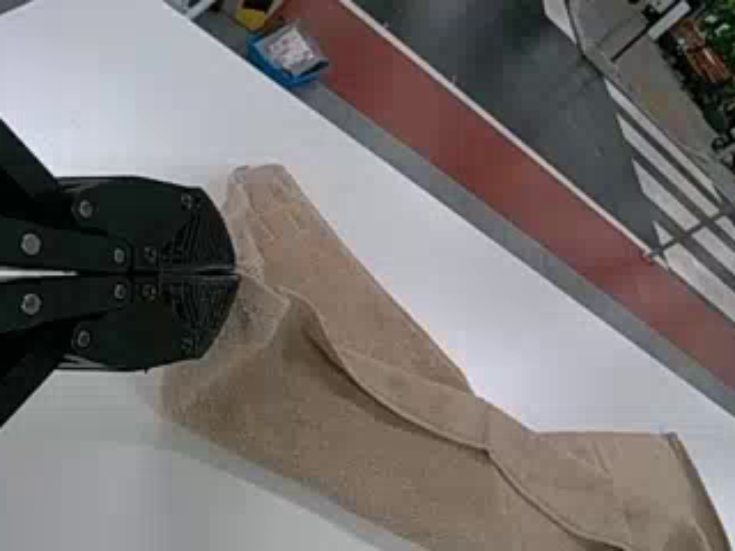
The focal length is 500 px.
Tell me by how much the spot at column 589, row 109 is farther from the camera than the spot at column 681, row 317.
1.47 metres

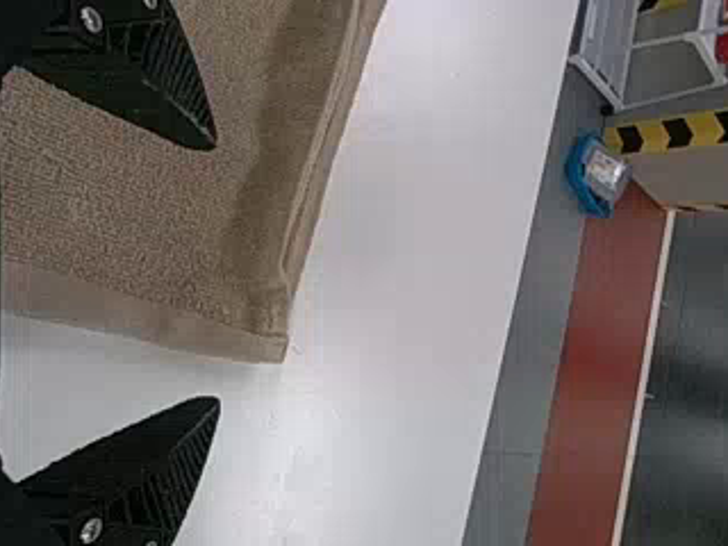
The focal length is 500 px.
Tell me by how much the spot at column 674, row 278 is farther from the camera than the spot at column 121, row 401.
2.43 metres

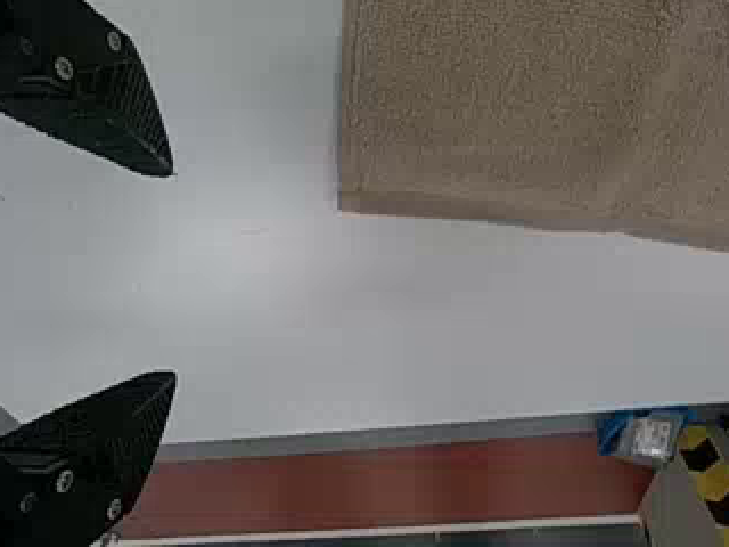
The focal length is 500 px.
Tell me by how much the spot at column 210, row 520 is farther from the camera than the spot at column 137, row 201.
2.25 metres

